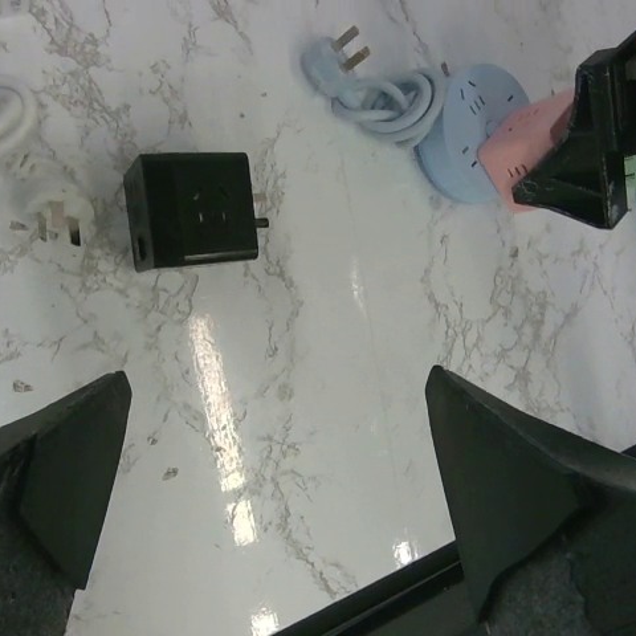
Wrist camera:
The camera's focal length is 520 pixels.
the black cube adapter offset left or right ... Left: 4.6 cm
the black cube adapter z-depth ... 26.9 cm
